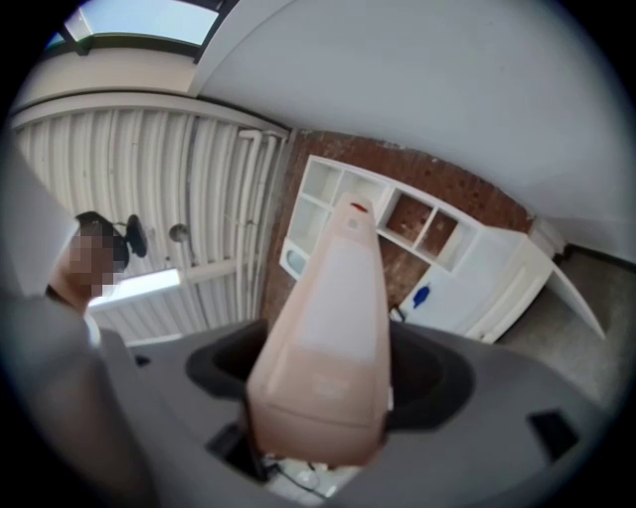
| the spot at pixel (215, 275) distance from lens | 1853 mm |
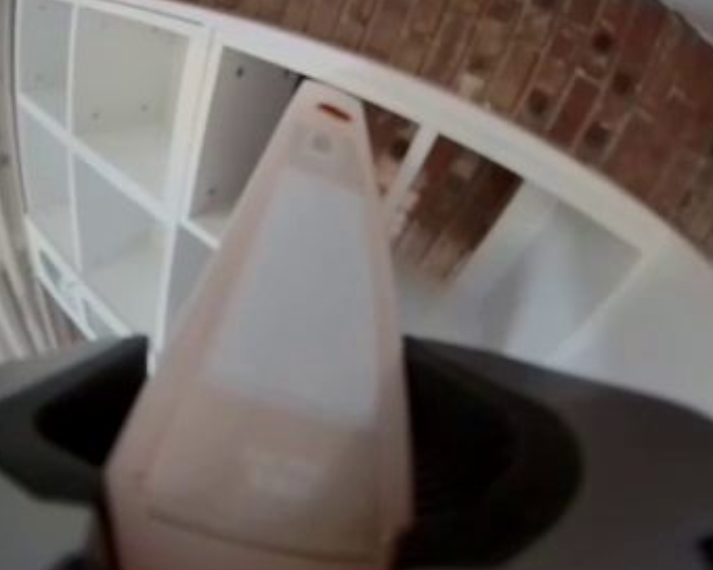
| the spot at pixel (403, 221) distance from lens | 636 mm |
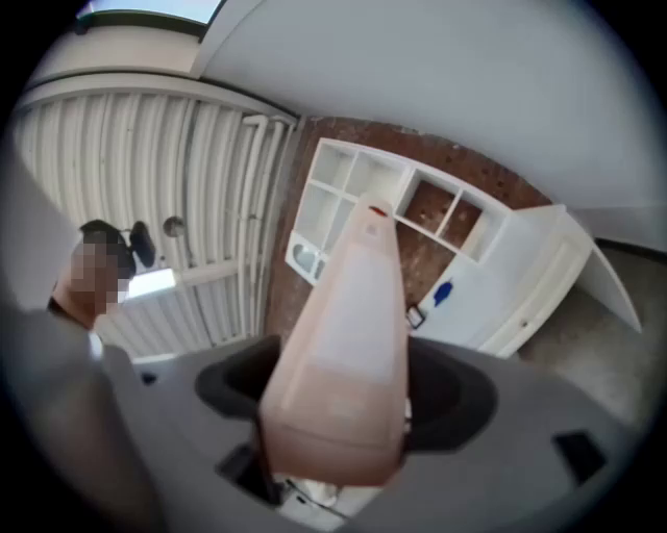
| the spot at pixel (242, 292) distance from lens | 1891 mm |
